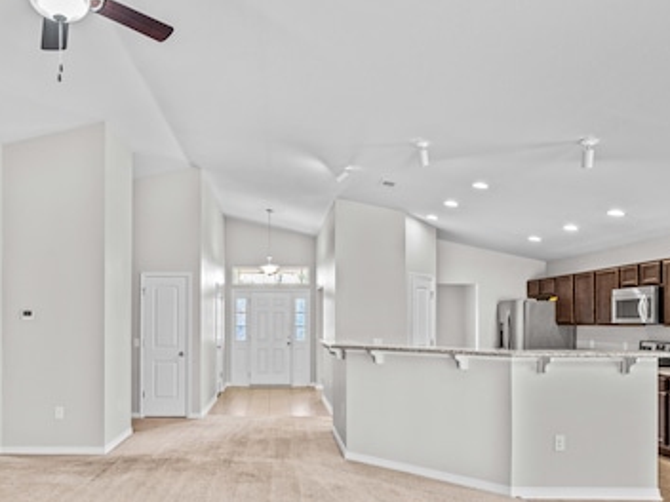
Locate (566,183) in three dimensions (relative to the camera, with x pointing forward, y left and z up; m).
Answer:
(6.06, -2.09, 0.60)

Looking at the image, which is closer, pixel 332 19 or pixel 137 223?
pixel 332 19

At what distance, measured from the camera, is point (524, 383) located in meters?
5.00

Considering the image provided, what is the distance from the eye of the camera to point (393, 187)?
749 cm

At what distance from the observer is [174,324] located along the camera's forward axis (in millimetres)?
8298

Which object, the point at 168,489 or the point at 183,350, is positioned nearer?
the point at 168,489

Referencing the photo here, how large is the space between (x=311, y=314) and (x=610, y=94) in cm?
851

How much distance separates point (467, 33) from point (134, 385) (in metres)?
6.51

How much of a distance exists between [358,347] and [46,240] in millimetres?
3238

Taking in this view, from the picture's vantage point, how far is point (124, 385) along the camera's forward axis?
674 centimetres

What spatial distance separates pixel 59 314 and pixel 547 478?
4597 millimetres

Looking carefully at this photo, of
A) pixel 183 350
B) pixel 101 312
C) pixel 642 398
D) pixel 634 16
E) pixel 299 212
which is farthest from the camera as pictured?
pixel 299 212

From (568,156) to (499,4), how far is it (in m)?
2.38

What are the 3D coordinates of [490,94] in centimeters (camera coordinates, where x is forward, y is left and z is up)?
(430, -99, 101)

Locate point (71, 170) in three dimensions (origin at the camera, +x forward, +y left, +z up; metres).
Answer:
(6.08, 2.62, 0.80)

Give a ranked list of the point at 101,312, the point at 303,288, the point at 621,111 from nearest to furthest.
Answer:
the point at 621,111 < the point at 101,312 < the point at 303,288

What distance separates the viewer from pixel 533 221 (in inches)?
307

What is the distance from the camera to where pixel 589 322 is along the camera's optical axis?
8.43 m

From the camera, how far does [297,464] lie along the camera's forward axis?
568 centimetres

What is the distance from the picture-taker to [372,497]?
4.69 metres

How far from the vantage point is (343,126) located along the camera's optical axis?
17.9ft

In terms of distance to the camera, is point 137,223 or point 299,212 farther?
point 299,212

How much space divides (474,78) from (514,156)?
5.20ft
